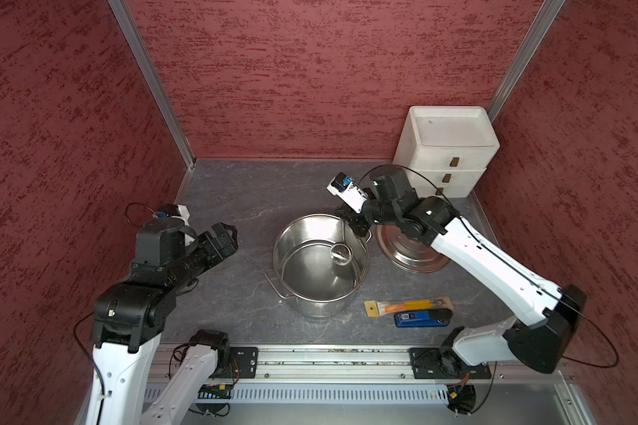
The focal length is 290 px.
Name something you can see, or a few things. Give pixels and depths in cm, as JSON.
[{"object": "long metal spoon", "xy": [251, 278], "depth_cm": 90.5}, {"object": "blue box cutter", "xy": [429, 317], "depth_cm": 78.8}, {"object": "orange packaged tool", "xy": [374, 309], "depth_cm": 83.7}]
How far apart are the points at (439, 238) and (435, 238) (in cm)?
0.7
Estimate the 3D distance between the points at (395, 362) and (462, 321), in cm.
23.6
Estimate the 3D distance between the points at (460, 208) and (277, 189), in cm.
70.7
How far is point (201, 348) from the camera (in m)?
0.635
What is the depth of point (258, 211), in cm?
106.6
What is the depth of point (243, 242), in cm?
98.6
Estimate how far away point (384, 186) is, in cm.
55.5
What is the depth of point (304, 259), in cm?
92.7
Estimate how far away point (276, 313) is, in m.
0.838
